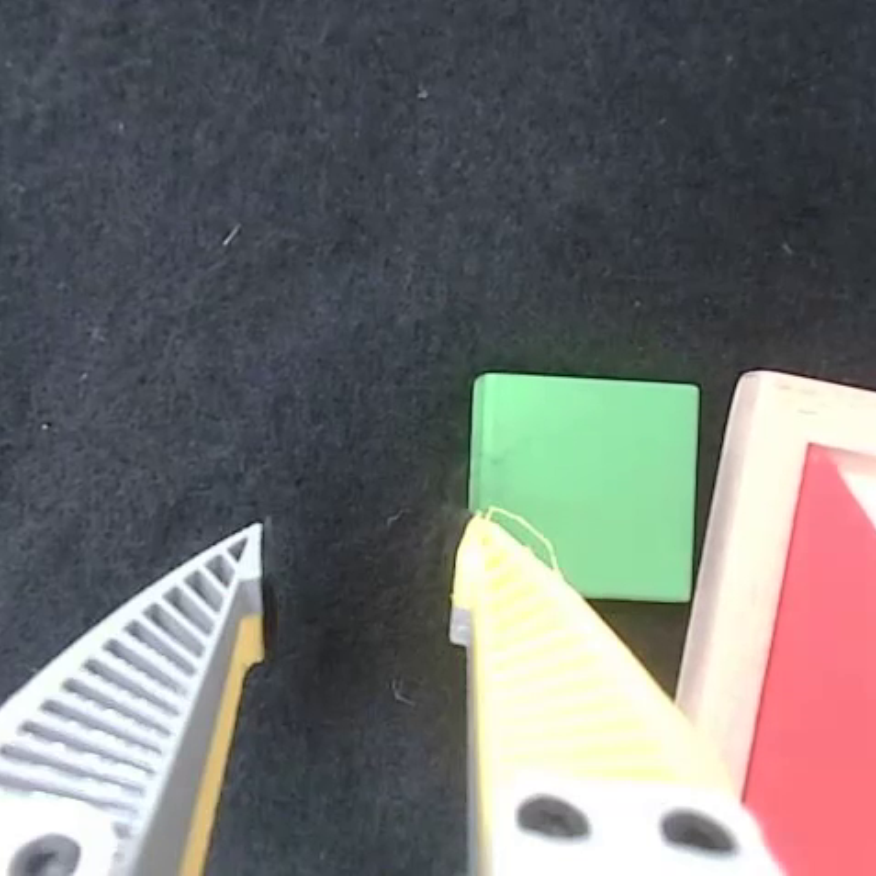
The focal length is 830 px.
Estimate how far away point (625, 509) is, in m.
0.13
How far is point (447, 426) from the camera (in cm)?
13.8
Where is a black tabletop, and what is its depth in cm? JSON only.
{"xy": [28, 217], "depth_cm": 13.8}
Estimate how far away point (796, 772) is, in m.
0.13
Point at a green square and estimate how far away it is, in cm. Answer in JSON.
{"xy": [588, 482], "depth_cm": 13.1}
